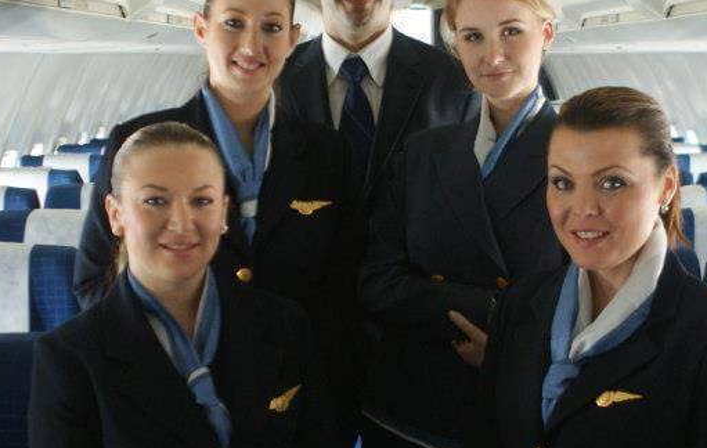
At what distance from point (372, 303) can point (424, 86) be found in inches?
24.7

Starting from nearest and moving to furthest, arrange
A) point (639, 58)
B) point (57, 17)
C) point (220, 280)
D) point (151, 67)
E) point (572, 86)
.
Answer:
point (220, 280) → point (57, 17) → point (639, 58) → point (151, 67) → point (572, 86)

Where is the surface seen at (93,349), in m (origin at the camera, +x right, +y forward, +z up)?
(-0.48, 2.02, -0.23)

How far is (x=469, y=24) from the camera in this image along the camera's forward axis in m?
2.34

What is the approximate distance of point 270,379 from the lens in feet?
6.97

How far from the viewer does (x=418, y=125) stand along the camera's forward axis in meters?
2.73

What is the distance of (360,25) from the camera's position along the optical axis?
2.65 metres

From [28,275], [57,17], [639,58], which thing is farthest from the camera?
[639,58]

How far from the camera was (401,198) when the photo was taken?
2.48 meters

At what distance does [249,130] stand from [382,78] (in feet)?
1.35

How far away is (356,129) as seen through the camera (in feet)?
9.11

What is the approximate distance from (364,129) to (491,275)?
0.59 metres

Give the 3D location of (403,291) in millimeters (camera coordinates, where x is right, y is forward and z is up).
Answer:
(108, 2341, -146)

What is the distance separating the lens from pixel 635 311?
1.85 meters

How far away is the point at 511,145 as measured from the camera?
2384 millimetres

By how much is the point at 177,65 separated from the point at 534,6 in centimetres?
2107

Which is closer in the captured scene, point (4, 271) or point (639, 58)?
point (4, 271)

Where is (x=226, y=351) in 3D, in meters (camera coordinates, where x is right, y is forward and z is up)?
(-0.25, 2.13, -0.25)

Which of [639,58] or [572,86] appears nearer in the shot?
[639,58]

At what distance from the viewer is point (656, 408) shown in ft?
5.96

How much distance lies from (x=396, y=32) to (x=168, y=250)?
1008 millimetres

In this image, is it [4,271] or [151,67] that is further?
[151,67]

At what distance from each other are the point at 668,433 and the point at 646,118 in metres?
0.55
